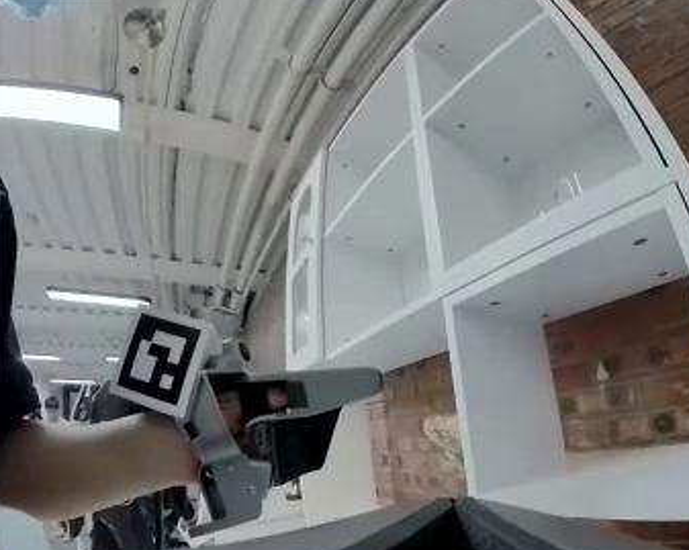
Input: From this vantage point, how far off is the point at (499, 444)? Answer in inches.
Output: It's roughly 11.9in from the lens.
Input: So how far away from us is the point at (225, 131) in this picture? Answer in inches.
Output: About 83.8in.
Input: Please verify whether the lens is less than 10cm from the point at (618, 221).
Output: No.
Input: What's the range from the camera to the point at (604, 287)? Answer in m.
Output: 0.303m.
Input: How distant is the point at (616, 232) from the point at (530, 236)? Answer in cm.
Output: That's roughly 8.7cm.
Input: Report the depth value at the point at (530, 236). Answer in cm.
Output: The point at (530, 236) sits about 27.7cm away.
